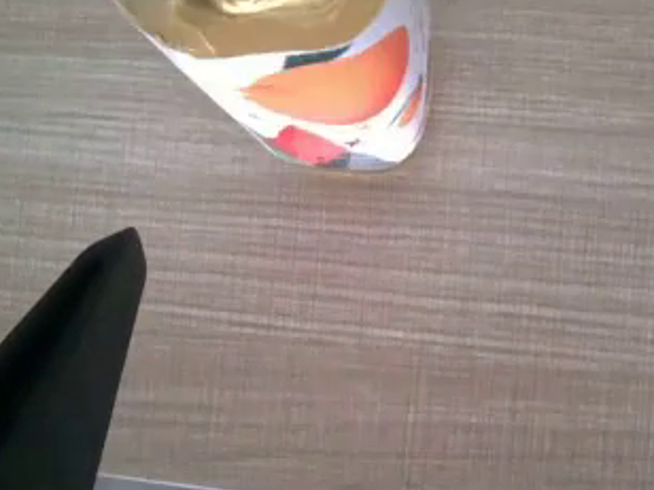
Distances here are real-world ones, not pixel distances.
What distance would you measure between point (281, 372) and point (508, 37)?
152 mm

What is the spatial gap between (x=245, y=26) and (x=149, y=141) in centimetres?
15.3

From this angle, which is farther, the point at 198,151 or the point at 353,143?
the point at 198,151

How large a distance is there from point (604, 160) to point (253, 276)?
13.6cm

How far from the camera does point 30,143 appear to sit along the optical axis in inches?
11.36

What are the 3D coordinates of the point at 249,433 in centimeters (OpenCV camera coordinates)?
(-2.9, 7.1, 25.9)

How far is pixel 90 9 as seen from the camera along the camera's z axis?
0.961 ft

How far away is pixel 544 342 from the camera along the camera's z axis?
245 mm

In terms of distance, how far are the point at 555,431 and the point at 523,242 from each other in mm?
69

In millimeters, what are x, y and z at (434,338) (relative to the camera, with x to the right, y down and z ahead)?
(40, 34, 252)

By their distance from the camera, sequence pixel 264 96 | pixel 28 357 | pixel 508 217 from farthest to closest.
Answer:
1. pixel 508 217
2. pixel 264 96
3. pixel 28 357

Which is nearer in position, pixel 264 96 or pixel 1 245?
pixel 264 96

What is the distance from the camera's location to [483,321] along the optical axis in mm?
250

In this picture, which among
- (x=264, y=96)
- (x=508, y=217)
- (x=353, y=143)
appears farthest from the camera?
(x=508, y=217)

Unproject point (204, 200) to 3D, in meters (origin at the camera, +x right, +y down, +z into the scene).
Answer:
(-0.047, -0.017, 0.273)

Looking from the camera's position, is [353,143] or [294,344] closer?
[353,143]

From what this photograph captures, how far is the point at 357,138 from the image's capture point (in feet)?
0.683

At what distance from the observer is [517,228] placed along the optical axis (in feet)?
0.828

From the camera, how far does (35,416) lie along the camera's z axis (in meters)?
0.081

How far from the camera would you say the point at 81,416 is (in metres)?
0.094

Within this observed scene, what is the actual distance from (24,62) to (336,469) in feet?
0.679

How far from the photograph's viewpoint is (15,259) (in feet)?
0.928

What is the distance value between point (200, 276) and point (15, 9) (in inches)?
5.48
